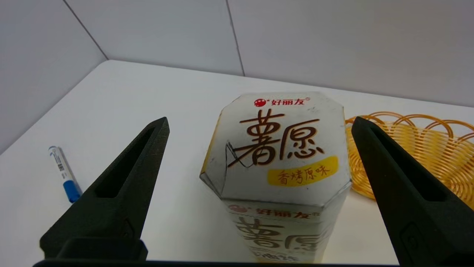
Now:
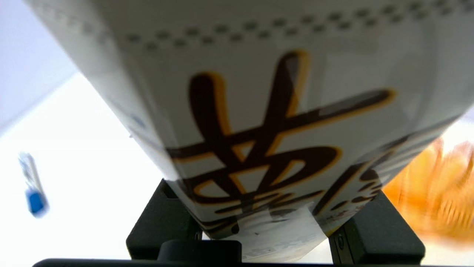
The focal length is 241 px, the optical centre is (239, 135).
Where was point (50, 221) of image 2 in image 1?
hidden
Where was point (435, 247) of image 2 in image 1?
hidden
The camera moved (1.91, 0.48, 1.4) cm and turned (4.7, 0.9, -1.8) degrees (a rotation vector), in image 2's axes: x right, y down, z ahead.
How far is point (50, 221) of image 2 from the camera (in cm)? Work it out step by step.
Match in image 1: hidden, so can't triangulate
Depth by eye ≈ 33.9 cm
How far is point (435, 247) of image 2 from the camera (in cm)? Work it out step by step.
Match in image 1: hidden, so can't triangulate
Depth by eye ≈ 24.1 cm
